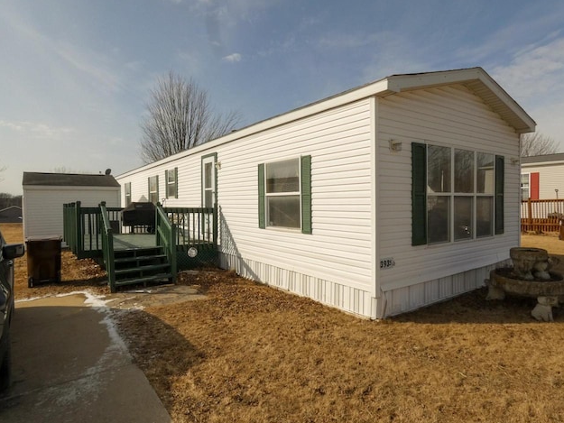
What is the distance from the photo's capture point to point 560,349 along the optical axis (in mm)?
3580

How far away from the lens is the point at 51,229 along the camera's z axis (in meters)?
14.7

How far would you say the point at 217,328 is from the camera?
13.8 feet

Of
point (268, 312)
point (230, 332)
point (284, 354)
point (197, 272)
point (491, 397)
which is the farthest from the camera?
point (197, 272)

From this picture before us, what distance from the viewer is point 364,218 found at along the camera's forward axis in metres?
4.50

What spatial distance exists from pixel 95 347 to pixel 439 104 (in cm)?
603

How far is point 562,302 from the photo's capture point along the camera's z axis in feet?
17.2

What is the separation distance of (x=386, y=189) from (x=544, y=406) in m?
2.77

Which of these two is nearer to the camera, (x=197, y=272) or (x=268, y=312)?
(x=268, y=312)

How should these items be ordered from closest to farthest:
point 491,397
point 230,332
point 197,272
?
1. point 491,397
2. point 230,332
3. point 197,272

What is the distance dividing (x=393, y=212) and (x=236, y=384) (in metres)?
3.09

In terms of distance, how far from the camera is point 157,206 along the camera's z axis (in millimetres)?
7363

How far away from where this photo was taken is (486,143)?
20.2 ft

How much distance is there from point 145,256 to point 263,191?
9.57 feet

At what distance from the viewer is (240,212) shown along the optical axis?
7.23m

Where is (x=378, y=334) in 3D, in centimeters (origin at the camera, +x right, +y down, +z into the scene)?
(123, 156, 403)

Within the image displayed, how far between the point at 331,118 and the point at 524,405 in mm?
4021

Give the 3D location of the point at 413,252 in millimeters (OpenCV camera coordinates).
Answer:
(2027, 639, 4883)

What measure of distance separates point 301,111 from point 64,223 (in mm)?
9506

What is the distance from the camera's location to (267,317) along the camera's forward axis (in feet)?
15.3

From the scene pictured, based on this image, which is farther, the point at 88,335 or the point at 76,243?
the point at 76,243

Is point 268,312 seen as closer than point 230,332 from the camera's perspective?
No

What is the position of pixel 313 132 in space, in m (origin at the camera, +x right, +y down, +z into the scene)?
(0.53, -1.32, 5.28)
